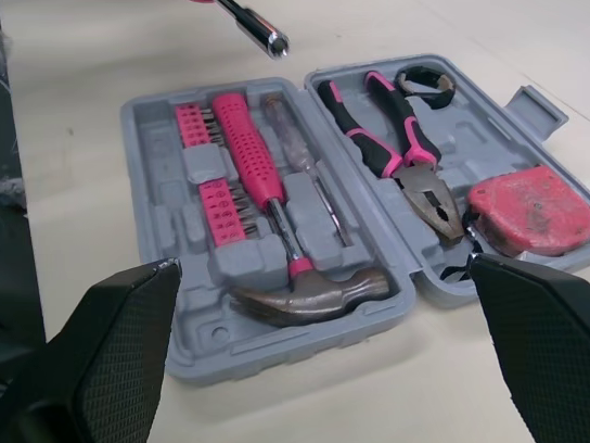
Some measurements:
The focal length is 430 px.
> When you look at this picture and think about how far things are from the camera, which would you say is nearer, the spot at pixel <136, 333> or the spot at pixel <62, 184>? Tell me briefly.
The spot at pixel <136, 333> is nearer the lens.
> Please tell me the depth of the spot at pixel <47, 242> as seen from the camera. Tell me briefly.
Depth: 234 mm.
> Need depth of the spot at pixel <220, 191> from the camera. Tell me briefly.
About 240 mm from the camera.
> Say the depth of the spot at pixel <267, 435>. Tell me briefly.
It's about 174 mm away.
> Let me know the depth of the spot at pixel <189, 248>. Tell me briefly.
220 mm.
